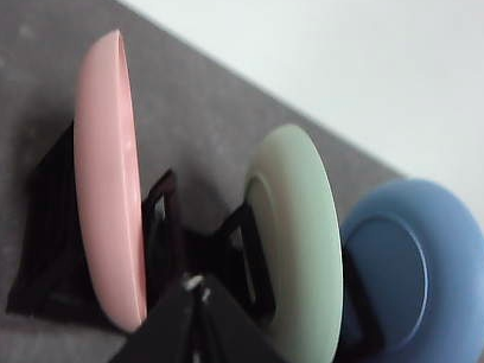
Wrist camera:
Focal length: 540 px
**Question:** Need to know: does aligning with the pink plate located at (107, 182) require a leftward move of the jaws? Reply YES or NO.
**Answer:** YES

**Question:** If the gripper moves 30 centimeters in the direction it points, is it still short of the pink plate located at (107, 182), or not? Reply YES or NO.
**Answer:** NO

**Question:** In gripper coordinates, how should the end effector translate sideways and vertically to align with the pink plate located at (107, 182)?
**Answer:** 4.5 centimeters left, 2.9 centimeters down

